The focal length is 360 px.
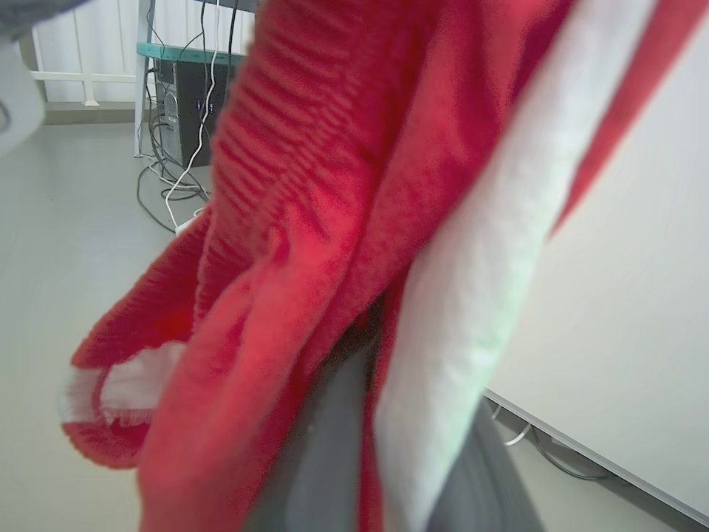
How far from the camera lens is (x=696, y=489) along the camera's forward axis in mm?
480

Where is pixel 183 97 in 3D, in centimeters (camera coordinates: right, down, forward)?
(-67.4, -67.0, 149.2)

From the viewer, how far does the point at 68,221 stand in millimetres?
1196

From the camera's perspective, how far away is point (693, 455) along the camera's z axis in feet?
1.544

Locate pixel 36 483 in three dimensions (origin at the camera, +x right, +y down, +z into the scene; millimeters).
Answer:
(-457, 313, 546)

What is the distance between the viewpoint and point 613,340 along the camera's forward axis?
0.501 metres

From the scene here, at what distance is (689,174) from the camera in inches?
15.27

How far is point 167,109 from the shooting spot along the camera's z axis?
1571mm

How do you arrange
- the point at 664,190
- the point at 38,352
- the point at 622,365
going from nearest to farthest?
1. the point at 664,190
2. the point at 622,365
3. the point at 38,352

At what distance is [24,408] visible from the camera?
643mm

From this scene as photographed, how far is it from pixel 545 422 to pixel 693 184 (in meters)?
0.454

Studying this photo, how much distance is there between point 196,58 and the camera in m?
1.419

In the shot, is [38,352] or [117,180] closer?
[38,352]

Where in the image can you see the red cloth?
(311, 222)

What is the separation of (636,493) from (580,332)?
0.360 metres

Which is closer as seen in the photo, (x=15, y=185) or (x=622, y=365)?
(x=622, y=365)

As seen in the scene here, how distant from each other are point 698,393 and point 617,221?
0.273 metres

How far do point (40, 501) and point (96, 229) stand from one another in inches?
33.74
